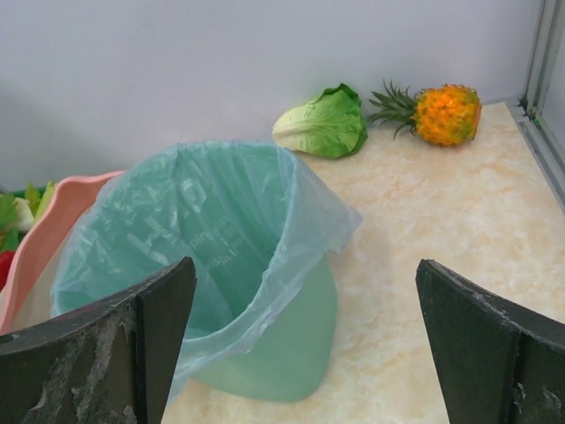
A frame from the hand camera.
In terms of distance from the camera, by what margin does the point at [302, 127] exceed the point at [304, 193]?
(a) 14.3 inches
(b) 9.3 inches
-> a
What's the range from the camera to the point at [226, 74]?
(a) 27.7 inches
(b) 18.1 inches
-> a
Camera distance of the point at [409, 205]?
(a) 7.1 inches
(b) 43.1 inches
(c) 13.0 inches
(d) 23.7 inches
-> d
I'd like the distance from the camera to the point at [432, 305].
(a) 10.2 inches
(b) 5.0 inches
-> b
